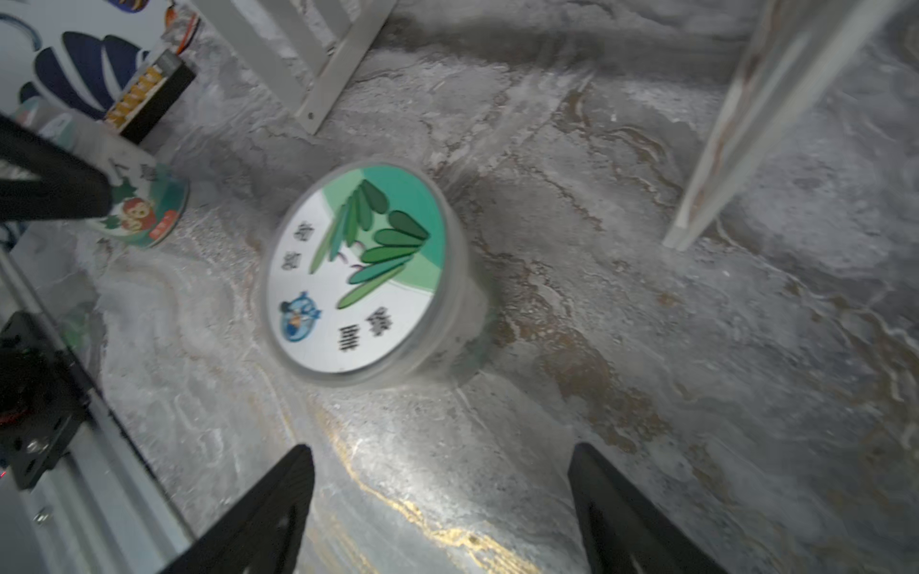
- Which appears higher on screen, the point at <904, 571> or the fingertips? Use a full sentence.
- In the photo, the fingertips appear higher than the point at <904, 571>.
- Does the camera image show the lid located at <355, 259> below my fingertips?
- No.
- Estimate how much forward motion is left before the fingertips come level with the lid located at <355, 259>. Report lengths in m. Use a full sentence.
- Depth-wise, along the approach, the lid located at <355, 259> lies in front of the fingers by 0.046 meters.
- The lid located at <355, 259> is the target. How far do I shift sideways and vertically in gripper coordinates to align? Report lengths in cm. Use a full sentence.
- In gripper coordinates, pointing the fingers straight at the lid located at <355, 259> calls for a shift of 3.4 centimeters left and 4.1 centimeters up.
